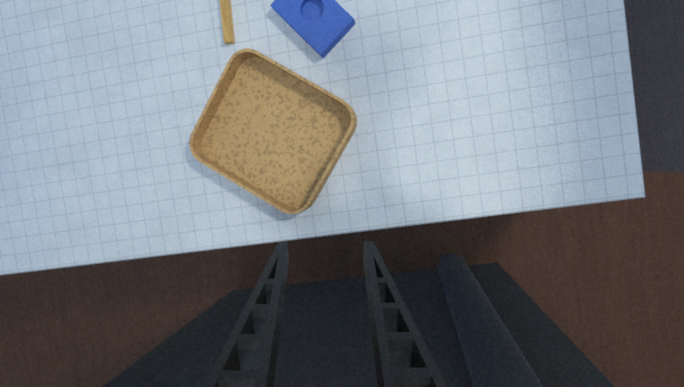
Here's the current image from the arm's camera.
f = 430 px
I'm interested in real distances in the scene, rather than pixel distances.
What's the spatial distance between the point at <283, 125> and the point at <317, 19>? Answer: Roughly 11.5 centimeters.
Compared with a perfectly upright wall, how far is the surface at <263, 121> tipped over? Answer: Roughly 90°.
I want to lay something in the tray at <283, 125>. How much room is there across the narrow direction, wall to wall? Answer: Roughly 12.6 centimeters.
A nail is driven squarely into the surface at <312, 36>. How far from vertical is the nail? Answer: Roughly 0°.
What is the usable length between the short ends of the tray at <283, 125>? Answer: Roughly 14.3 centimeters.
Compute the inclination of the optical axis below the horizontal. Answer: Roughly 81°.
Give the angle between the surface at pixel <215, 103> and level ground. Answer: Roughly 88°.
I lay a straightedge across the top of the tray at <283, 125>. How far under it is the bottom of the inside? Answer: Roughly 2.3 centimeters.
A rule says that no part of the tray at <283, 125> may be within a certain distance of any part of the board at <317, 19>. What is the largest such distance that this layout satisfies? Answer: Roughly 2.9 centimeters.
